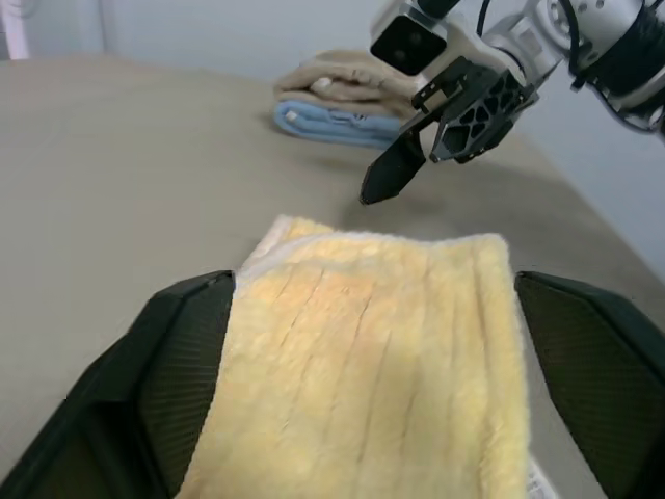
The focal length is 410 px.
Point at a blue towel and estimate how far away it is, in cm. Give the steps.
Location: (306, 120)
Endpoints: (333, 142), (338, 111)
Apparent span = √((338 - 333)² + (142 - 111)²) = 31 px
Real span ≈ 3.2 cm
Depth = focal length × real span / apparent span = 410 × 3.2 / 31 = 42.3 cm
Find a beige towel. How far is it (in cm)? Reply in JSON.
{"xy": [345, 80], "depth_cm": 41.9}
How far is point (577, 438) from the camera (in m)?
0.08
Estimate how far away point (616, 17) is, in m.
0.26
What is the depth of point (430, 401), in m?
0.14
